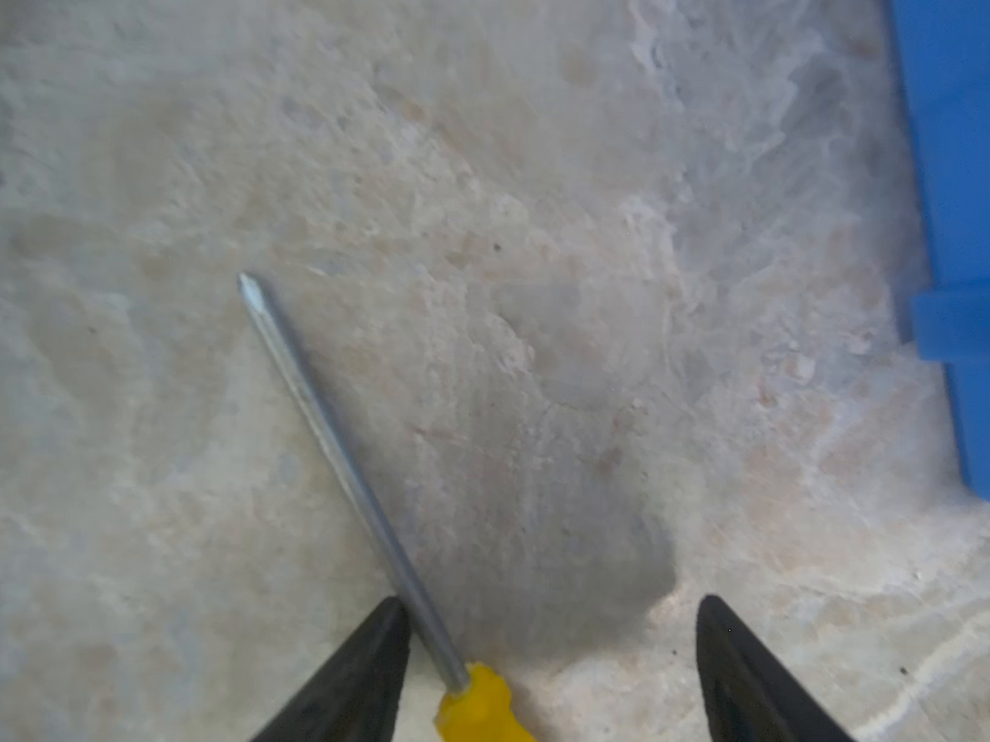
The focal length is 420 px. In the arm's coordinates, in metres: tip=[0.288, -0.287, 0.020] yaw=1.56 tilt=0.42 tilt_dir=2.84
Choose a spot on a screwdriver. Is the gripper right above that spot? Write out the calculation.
Screwdriver: at (473, 717)
Where the gripper would land: (547, 596)
Gap right in the image ≈ -0.018 m
Gap up in the image ≈ -0.022 m
Image right, in the arm's axes = (cos(yaw), sin(yaw)) = (cos(1.56), sin(1.56)) = (0.011, 1.000)
Image up, in the arm's axes = (-sin(yaw), cos(yaw)) = (-1.000, 0.011)
Move = gap right × image right + gap up × image up = -0.018 × (0.011, 1.000) + (-0.022) × (-1.000, 0.011) = (0.022, -0.018) m
Target = tip + move = (0.288, -0.287) + (0.022, -0.018) = (0.310, -0.305) m
Distance to move = √(0.022² + (-0.018)²) = 0.028 m
Lined up (within 0.02 m)? 0.028 ≥ 0.02, so no
